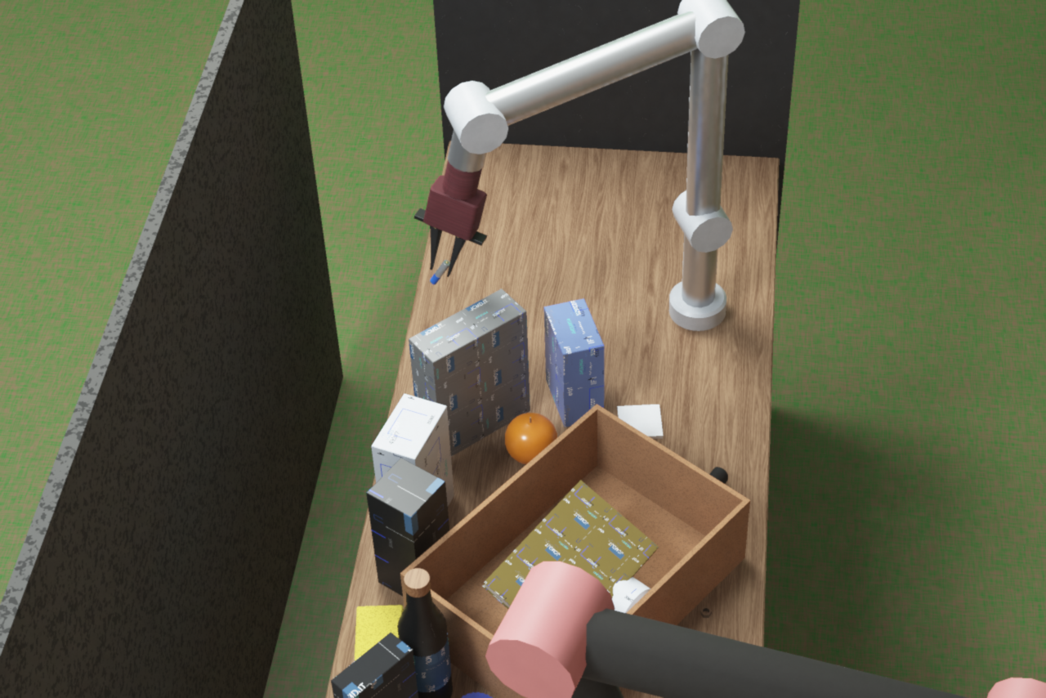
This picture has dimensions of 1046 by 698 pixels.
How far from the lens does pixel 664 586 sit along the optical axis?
2.35m

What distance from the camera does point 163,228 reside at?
2.40 metres

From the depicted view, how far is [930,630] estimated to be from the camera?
3.18 m

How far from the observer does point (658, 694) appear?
191.6cm

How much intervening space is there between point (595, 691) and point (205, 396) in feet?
3.02

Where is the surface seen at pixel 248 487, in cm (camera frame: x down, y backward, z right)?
(21.5, -292.4, -42.6)

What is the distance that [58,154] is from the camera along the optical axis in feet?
13.52

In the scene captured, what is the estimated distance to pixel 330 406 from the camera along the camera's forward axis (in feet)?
11.56

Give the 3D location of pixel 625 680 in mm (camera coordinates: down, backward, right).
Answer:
(334, -1904, 104)

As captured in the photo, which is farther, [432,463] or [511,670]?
[432,463]

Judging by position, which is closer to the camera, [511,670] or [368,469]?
[511,670]

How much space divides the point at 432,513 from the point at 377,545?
0.10 metres

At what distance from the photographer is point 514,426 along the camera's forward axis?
8.573 feet

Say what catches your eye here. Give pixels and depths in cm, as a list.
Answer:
- bottle (426,637): 226.2 cm
- box (475,368): 257.3 cm

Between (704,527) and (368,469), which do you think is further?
(368,469)

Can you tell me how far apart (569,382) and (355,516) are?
878 millimetres

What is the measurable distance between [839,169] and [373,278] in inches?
40.29

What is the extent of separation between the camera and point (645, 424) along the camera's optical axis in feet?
8.80
